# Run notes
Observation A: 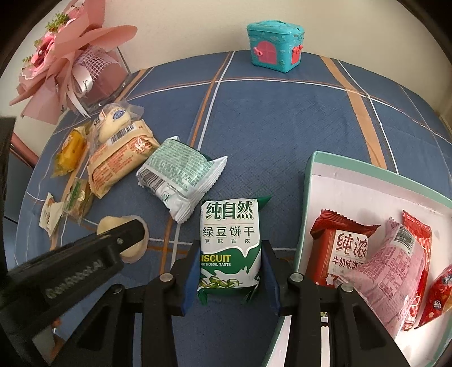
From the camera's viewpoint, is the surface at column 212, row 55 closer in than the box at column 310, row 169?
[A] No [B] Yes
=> [A] No
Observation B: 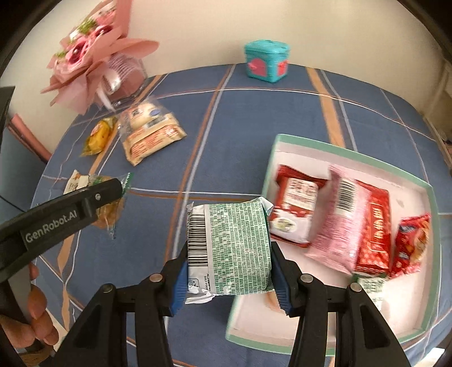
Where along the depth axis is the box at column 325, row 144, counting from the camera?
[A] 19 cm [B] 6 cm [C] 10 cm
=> [A] 19 cm
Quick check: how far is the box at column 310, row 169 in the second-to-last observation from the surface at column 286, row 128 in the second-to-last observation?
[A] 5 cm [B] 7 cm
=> [B] 7 cm
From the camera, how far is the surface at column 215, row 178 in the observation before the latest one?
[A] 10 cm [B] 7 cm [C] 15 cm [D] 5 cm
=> [C] 15 cm
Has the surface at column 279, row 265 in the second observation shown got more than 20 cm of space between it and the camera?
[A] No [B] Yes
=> [A] No
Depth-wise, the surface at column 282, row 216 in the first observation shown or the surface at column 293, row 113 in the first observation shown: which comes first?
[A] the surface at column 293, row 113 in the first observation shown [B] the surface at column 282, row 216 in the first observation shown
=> [B] the surface at column 282, row 216 in the first observation shown
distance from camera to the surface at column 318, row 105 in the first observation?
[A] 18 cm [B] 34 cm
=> [A] 18 cm
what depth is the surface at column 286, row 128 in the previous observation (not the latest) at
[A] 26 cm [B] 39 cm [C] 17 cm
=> [C] 17 cm
